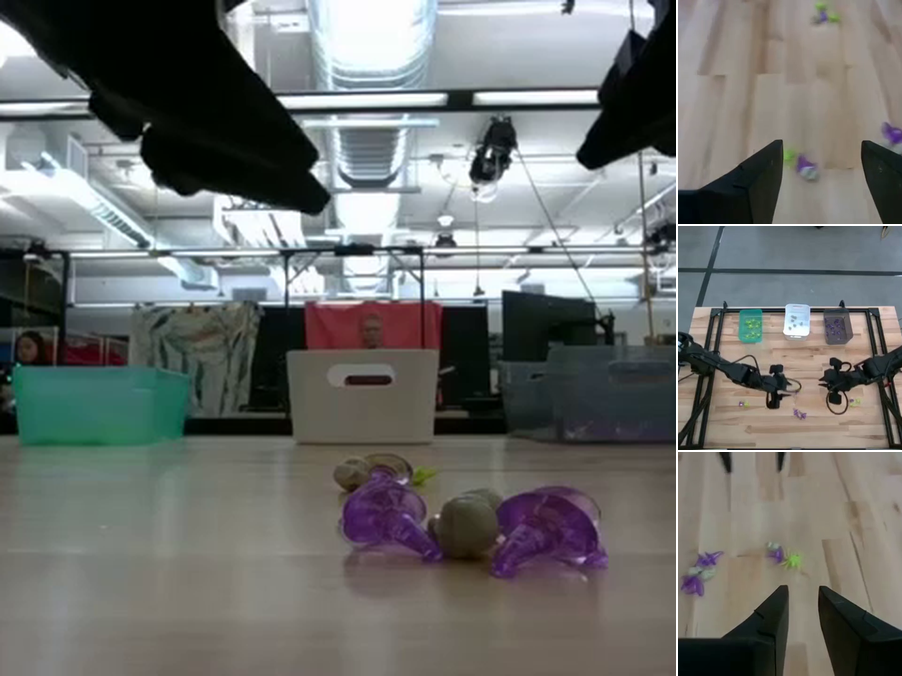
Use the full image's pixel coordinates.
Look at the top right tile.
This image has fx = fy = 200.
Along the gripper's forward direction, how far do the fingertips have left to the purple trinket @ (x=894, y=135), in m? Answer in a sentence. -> The purple trinket @ (x=894, y=135) is 0.123m ahead.
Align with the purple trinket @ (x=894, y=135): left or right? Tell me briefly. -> Right, I think.
